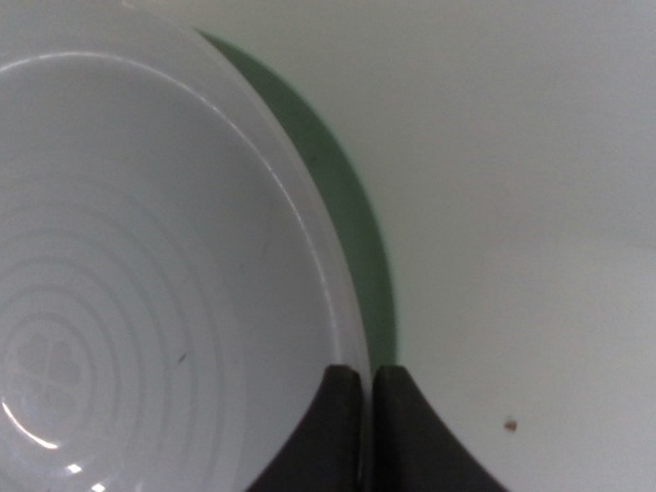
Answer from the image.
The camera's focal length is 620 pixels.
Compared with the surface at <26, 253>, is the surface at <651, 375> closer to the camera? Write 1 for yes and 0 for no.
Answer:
1
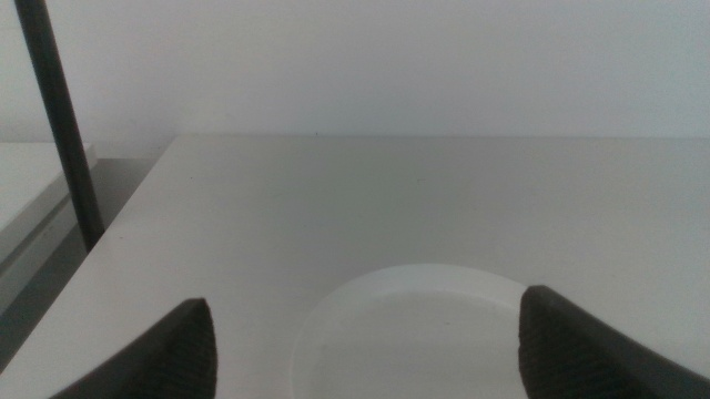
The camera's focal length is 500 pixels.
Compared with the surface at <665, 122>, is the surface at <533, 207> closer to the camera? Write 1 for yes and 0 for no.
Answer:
1
